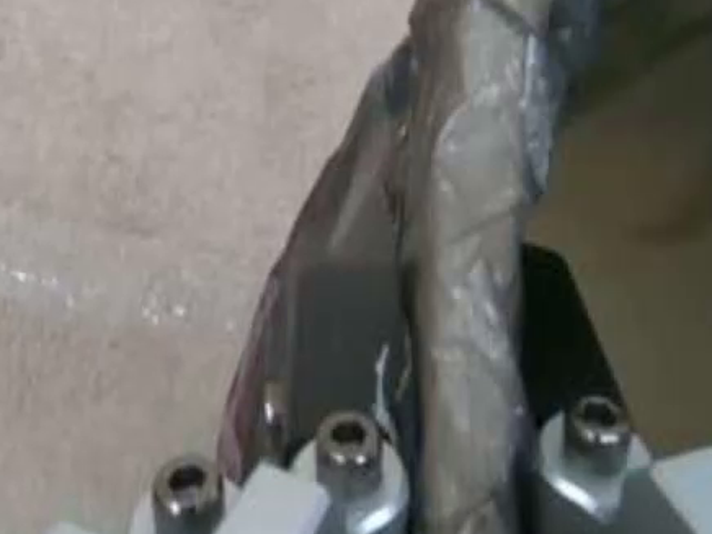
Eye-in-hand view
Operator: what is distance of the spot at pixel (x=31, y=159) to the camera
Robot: 48.0 cm.
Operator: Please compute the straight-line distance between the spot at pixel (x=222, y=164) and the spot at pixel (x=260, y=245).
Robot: 5.2 cm.
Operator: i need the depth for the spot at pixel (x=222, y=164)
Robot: 54.0 cm.
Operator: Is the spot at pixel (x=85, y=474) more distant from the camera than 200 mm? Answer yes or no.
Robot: Yes.
